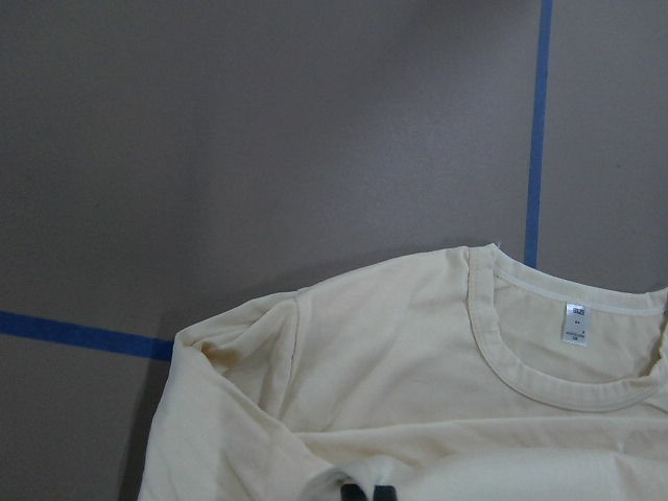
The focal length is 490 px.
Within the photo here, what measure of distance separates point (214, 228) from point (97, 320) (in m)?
0.07

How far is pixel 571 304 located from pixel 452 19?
0.21m

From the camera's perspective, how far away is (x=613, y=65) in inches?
14.95

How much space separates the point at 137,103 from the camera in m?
0.26

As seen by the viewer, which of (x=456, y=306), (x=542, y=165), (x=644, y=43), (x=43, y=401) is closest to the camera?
(x=43, y=401)

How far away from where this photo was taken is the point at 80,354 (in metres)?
0.23

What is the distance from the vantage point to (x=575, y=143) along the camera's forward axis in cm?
35.3

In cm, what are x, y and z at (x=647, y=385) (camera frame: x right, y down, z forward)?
(21.3, 9.0, 32.8)

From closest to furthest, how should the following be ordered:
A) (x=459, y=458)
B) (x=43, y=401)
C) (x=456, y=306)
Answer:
(x=43, y=401) → (x=459, y=458) → (x=456, y=306)

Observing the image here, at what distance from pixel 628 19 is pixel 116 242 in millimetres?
425

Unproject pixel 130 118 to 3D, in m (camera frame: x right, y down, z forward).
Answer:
(-0.110, -0.073, 0.261)

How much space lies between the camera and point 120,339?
0.24 m

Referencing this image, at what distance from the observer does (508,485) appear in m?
0.25

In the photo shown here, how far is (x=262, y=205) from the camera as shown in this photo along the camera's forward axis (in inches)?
10.81

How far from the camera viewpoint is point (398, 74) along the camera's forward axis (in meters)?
0.32

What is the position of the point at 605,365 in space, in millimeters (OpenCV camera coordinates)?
(180, 75, 322)

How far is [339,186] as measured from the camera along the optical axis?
29.1 centimetres

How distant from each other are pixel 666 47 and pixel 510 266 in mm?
260

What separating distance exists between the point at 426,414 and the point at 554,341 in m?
0.10

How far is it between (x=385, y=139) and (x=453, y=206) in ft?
0.20

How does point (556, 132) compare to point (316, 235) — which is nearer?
point (316, 235)

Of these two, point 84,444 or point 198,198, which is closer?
point 84,444

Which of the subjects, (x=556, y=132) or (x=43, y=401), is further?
(x=556, y=132)
